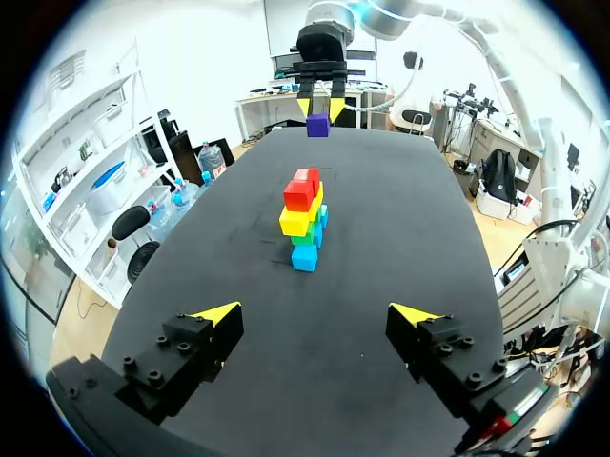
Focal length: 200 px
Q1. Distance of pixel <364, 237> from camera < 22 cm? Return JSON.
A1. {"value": false}

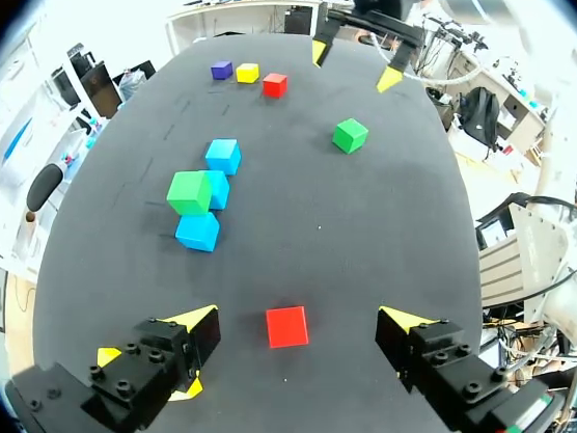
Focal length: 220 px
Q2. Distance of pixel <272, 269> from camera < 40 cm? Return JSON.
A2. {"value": true}

